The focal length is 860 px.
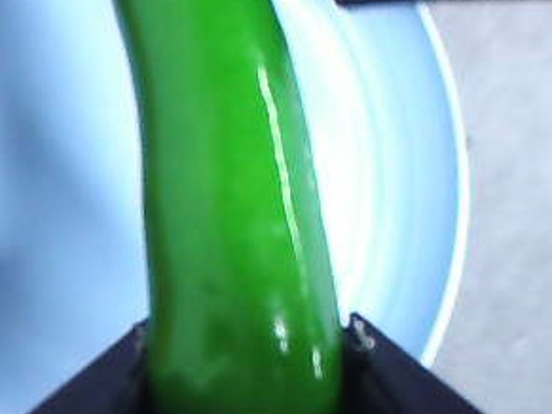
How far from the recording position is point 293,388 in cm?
10.5

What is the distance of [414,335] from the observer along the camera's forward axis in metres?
0.335

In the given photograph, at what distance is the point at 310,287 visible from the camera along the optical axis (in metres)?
0.109

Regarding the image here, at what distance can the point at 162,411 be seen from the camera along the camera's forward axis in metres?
0.109

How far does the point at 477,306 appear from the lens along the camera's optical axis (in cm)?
37.2

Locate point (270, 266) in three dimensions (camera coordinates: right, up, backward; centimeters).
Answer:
(-0.1, -0.7, -10.7)

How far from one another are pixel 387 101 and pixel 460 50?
0.296ft

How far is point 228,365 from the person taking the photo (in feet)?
0.345

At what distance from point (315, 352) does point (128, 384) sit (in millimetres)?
24

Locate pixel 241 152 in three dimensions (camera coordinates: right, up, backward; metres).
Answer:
(-0.004, 0.007, -0.110)

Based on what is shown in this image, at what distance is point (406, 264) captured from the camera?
0.339 metres

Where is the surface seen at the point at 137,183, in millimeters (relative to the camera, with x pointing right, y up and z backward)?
(-47, 8, -291)

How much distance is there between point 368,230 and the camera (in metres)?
0.335

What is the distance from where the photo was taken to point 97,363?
0.112m

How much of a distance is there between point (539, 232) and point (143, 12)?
0.313m

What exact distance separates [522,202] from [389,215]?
9.0 centimetres

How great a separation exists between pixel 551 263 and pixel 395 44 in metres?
0.126
